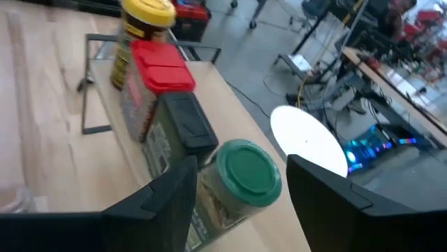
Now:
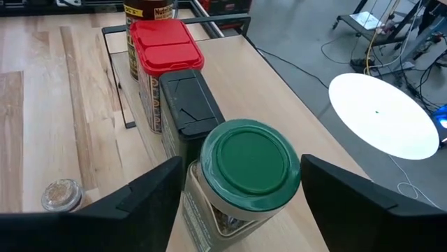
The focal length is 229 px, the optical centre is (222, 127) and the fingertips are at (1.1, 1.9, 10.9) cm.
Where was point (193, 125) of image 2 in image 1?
[194, 140]
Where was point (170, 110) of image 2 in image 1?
[173, 124]
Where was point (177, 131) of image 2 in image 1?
[180, 144]
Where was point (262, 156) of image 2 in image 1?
[257, 168]
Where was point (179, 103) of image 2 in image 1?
[181, 120]
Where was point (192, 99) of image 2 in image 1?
[191, 118]
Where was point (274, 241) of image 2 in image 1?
[238, 243]
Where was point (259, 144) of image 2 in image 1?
[254, 159]
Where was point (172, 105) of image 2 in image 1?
[175, 121]
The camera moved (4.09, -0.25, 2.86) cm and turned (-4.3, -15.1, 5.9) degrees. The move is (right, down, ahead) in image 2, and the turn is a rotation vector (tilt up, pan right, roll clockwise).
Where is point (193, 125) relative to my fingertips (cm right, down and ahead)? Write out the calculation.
Same point in image 1: (194, 140)
Lens distortion: small
With the camera's turn undone = (194, 140) rotated by (4.3, 15.1, -5.9) degrees = (255, 122)
Disparity in x = 255 - 193 = 62 px
Pixels from centre = 255 - 222 = 33 px
Depth = (focal length · move right - pixels from centre · move ahead) / disparity = (229 · 4.09 - 33 · 2.86) / 62 = (936.61 - 94.38) / 62 = 842.23 / 62 = 13.6 cm
Right of the camera = (x - centre x) · depth / focal length = (193 - 222) · 13.6 / 229 = -1.7 cm
Down from the camera = (y - centre y) · depth / focal length = (125 - 127) · 13.6 / 229 = -0.1 cm
From the fingertips = (right, down, depth) - fingertips = (-1.7, -0.1, 13.6) - (1.1, 1.9, 10.9) = (-2.8, -2.0, 2.7) cm
Would closing now pinch that exact spot? no
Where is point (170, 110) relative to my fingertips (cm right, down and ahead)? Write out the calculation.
Same point in image 1: (173, 124)
Lens distortion: small
With the camera's turn undone = (173, 124) rotated by (4.3, 15.1, -5.9) degrees = (233, 109)
Disparity in x = 233 - 170 = 63 px
Pixels from centre = 233 - 222 = 11 px
Depth = (focal length · move right - pixels from centre · move ahead) / disparity = (229 · 4.09 - 11 · 2.86) / 63 = (936.61 - 31.46) / 63 = 905.15 / 63 = 14.4 cm
Right of the camera = (x - centre x) · depth / focal length = (170 - 222) · 14.4 / 229 = -3.3 cm
Down from the camera = (y - centre y) · depth / focal length = (110 - 127) · 14.4 / 229 = -1.1 cm
From the fingertips = (right, down, depth) - fingertips = (-3.3, -1.1, 14.4) - (1.1, 1.9, 10.9) = (-4.4, -3.0, 3.5) cm
Would closing now pinch that exact spot? no
